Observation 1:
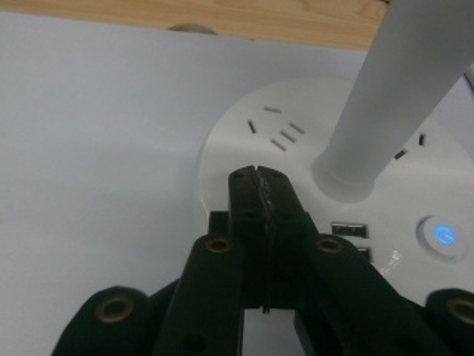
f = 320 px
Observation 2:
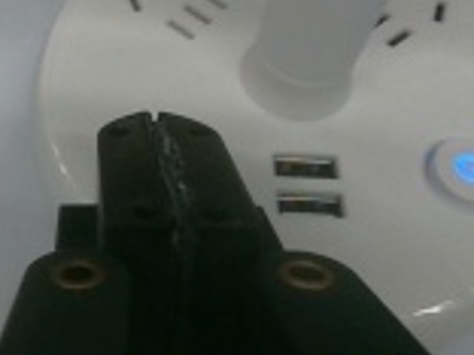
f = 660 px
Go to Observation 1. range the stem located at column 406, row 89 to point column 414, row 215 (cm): 6
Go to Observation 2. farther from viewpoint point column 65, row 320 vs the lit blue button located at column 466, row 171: lit blue button located at column 466, row 171
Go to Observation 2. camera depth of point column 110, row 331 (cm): 6
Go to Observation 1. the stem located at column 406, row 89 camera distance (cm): 8
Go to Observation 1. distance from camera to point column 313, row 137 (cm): 14
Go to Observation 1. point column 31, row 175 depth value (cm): 16
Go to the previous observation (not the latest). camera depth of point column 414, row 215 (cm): 12
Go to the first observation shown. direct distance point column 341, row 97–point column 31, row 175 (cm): 16
